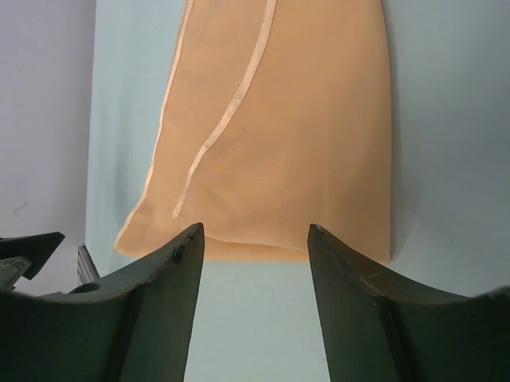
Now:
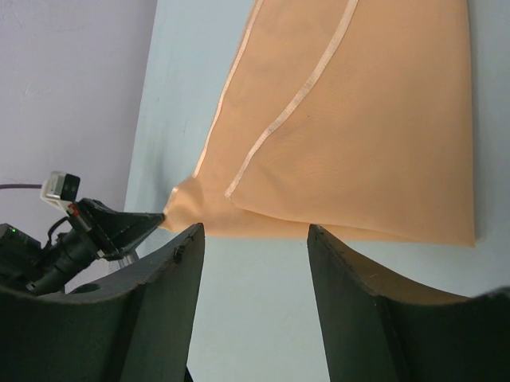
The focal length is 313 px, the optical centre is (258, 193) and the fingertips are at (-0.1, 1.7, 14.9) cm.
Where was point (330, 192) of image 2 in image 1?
[265, 210]
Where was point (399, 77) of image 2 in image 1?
[323, 85]
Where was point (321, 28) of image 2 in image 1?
[247, 35]
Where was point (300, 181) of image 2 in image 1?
[237, 199]
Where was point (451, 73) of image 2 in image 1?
[371, 80]
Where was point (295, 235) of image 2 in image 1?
[237, 257]
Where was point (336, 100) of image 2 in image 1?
[266, 111]
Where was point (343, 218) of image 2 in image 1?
[277, 238]
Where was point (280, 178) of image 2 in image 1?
[220, 197]
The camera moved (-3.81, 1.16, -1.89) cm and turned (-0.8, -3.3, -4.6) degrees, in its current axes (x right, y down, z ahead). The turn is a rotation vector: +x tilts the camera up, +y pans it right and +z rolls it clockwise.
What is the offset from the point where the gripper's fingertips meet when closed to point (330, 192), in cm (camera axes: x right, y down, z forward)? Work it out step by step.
Match in image 1: (265, 210)
Lens distortion: small
Corrected for the turn = (265, 210) rotated by (0.8, 3.3, 4.6) degrees = (282, 207)
Disparity in x = 282 - 330 = -48 px
Pixels from centre = 282 - 258 = 24 px
Depth = (focal length * move right - pixels from centre * move ahead) / disparity = (313 * (-3.81) - 24 * (-1.89)) / (-48) = (-1192.53 - (-45.36)) / (-48) = -1147.17 / (-48) = 23.9 cm
Right of the camera = (x - centre x) * depth / focal length = (330 - 258) * 23.9 / 313 = 5.5 cm
Down from the camera = (y - centre y) * depth / focal length = (192 - 193) * 23.9 / 313 = -0.1 cm
Offset = (right, down, depth) - fingertips = (5.5, -0.1, 23.9) - (-0.1, 1.7, 14.9) = (5.6, -1.8, 9.0) cm
Is that point where the fingertips would close? no
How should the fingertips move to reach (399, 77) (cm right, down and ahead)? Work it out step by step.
Match in image 1: (323, 85)
Lens distortion: small
Corrected for the turn = (323, 85) rotated by (0.8, 3.3, 4.6) degrees = (351, 85)
Disparity in x = 351 - 399 = -48 px
Pixels from centre = 351 - 258 = 93 px
Depth = (focal length * move right - pixels from centre * move ahead) / disparity = (313 * (-3.81) - 93 * (-1.89)) / (-48) = (-1192.53 - (-175.77)) / (-48) = -1016.76 / (-48) = 21.2 cm
Right of the camera ~ 9.7 cm
Down from the camera ~ -8.0 cm
Offset = (right, down, depth) - fingertips = (9.7, -8.0, 21.2) - (-0.1, 1.7, 14.9) = (9.8, -9.7, 6.3) cm
Is that point where the fingertips would close? no
